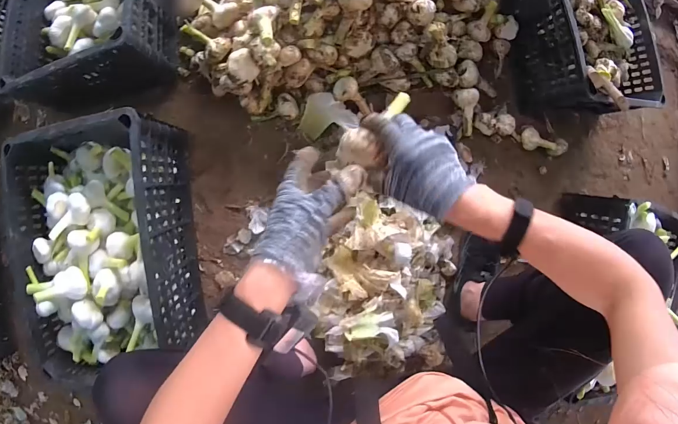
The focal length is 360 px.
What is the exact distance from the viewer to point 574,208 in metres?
0.696

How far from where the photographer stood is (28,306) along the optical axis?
45.1 centimetres

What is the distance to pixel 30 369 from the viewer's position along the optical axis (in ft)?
2.288

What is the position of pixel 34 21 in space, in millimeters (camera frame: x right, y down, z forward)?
(-612, -385, 445)

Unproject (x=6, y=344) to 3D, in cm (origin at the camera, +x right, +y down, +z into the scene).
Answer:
(-95.6, 39.0, 64.0)

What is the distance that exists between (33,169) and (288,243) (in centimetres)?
58.1

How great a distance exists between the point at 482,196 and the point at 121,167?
54.9cm

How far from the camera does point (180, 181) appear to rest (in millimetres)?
636

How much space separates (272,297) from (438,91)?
1.905 ft

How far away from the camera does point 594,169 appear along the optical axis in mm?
771

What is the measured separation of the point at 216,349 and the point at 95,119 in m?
0.387

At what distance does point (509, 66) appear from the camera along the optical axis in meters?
0.690

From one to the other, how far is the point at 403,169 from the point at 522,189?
497 mm

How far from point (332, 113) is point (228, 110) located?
20.8 centimetres

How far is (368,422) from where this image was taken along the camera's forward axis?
0.402 m

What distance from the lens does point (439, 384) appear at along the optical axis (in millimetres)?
412

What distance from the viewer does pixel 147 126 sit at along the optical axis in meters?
0.477

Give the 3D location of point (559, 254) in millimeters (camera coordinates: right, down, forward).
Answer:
(215, 42, 300)
